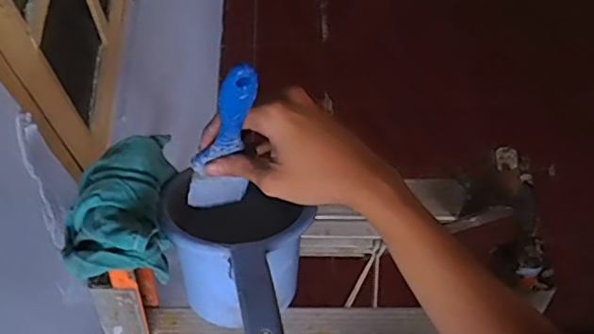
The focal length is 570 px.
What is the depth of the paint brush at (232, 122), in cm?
42.7
